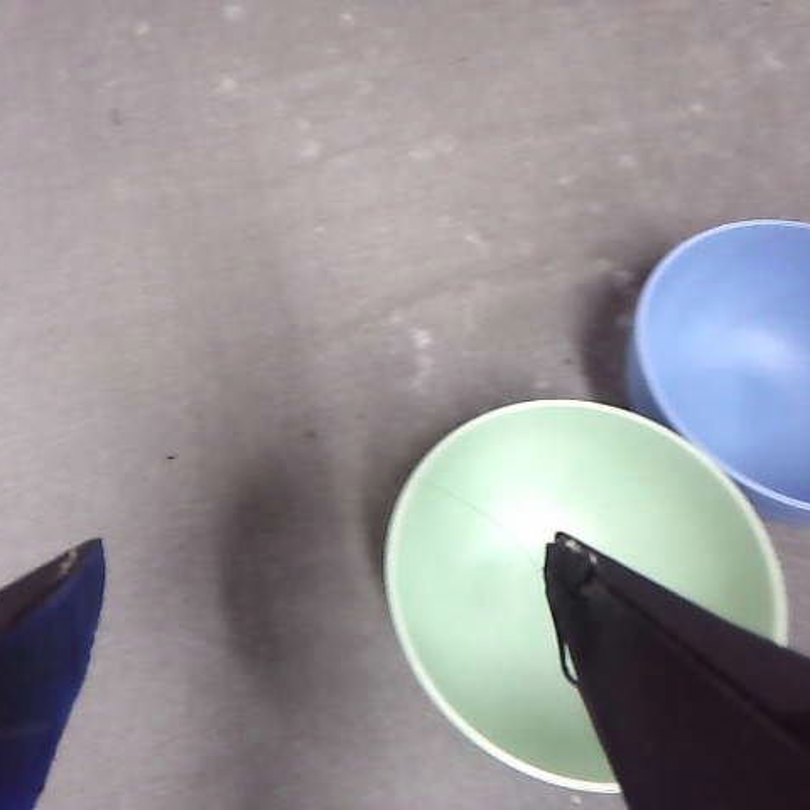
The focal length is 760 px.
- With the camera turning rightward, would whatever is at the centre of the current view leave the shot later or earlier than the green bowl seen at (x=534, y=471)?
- Earlier.
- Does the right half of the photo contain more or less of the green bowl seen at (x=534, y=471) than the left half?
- More.
